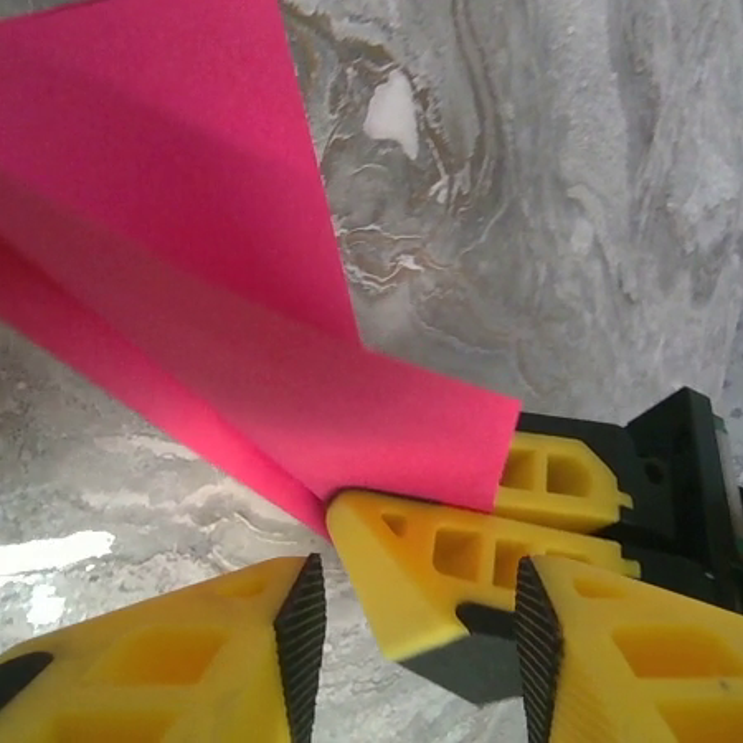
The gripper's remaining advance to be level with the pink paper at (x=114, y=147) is 0.03 meters.
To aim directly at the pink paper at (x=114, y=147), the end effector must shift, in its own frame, up.
